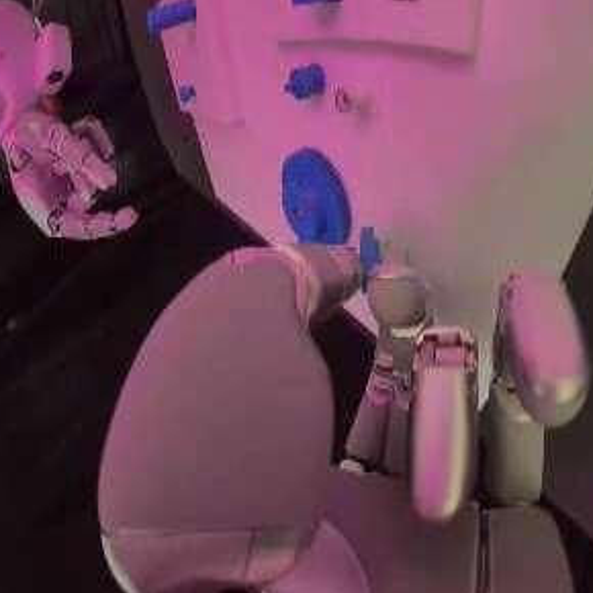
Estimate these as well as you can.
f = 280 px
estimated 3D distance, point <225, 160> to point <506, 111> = 11.2 inches
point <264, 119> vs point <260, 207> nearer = point <264, 119>
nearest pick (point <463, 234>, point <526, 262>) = point <526, 262>
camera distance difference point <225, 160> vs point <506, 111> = 9.0 inches
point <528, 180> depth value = 2.9 inches
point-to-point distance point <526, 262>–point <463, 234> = 1.2 inches
